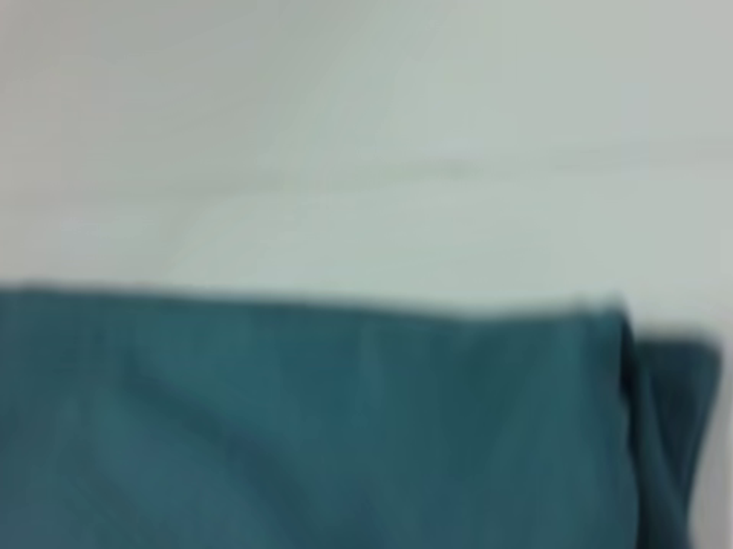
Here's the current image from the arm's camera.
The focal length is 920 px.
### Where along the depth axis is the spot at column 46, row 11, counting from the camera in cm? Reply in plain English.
The spot at column 46, row 11 has a depth from the camera of 78.0 cm.

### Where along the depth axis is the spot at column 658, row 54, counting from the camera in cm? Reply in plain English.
The spot at column 658, row 54 has a depth from the camera of 45.6 cm.

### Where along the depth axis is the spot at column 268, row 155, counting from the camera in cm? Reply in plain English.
The spot at column 268, row 155 has a depth from the camera of 53.3 cm.

